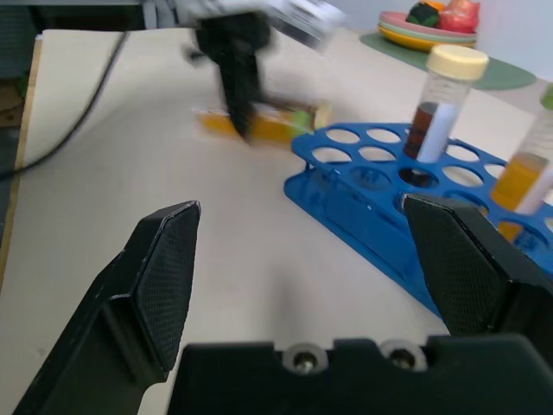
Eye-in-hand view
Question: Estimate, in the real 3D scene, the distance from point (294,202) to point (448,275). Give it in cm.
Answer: 18.8 cm

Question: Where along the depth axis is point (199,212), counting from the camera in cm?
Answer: 10.5 cm

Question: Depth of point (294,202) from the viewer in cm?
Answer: 26.4 cm

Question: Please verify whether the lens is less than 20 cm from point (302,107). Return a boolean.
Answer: False

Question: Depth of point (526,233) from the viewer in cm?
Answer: 20.2 cm

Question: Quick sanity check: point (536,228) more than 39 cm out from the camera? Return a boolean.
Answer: False

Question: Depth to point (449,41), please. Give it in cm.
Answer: 63.0 cm

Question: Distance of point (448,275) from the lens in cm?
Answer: 7.9 cm

